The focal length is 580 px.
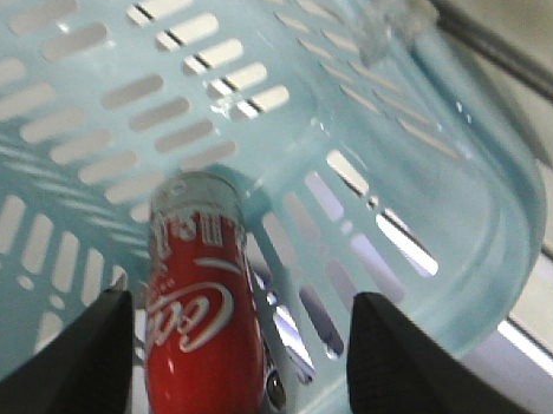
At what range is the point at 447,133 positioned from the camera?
16.4cm

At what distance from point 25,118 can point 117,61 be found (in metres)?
0.06

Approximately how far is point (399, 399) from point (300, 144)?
9.78 inches

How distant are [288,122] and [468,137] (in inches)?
7.01

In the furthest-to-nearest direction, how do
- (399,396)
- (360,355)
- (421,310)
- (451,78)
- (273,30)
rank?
1. (273,30)
2. (421,310)
3. (451,78)
4. (360,355)
5. (399,396)

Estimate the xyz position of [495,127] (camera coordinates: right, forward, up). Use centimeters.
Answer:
(5.8, 16.0, 2.1)

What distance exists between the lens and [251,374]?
23.8 centimetres

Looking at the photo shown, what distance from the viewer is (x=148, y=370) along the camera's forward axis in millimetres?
239

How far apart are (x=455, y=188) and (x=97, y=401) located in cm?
14.9

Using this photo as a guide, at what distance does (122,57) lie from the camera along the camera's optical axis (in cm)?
30.1

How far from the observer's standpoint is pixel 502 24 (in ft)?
0.63

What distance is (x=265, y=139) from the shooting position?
334 mm

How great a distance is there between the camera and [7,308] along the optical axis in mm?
277

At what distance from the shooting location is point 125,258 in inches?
13.39

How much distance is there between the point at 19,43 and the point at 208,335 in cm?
17.7

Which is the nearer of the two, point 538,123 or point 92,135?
point 538,123

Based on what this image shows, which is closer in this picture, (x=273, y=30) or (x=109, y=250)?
(x=273, y=30)

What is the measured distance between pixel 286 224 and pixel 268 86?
0.251 ft

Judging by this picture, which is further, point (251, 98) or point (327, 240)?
point (251, 98)

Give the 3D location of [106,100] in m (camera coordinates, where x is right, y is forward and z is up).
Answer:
(-0.093, 0.315, 0.058)

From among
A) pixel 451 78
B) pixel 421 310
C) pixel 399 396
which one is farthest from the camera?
pixel 421 310

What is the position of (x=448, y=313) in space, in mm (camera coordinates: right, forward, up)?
(62, 217, -38)

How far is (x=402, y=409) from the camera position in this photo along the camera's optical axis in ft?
0.30
